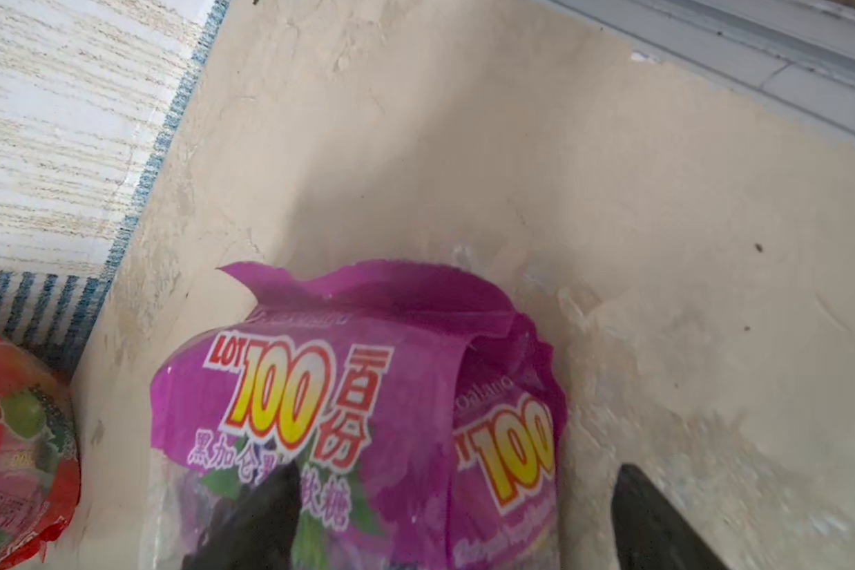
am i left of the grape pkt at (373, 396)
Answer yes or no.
no
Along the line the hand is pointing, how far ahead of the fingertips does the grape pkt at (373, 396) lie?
2.3cm ahead.
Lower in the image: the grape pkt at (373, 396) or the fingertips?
In the image, the fingertips appear lower than the grape pkt at (373, 396).
